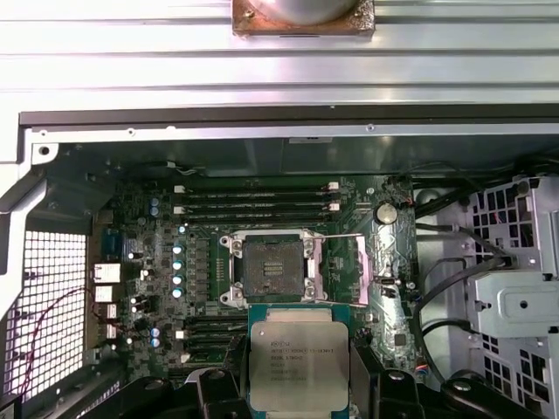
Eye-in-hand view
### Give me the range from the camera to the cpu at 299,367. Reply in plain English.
The camera sees the cpu at 299,367 at a depth of 0.15 metres.

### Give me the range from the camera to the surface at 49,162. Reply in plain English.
The camera sees the surface at 49,162 at a depth of 0.20 metres.

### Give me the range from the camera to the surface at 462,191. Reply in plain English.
The camera sees the surface at 462,191 at a depth of 0.36 metres.

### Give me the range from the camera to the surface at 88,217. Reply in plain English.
The camera sees the surface at 88,217 at a depth of 0.29 metres.

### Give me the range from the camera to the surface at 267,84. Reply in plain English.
The camera sees the surface at 267,84 at a depth of 0.37 metres.

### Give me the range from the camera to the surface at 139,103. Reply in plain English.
The camera sees the surface at 139,103 at a depth of 0.37 metres.

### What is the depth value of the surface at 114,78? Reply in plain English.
The distance between the lens and the surface at 114,78 is 0.37 metres.

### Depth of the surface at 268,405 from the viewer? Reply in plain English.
The surface at 268,405 is at a depth of 0.15 metres.

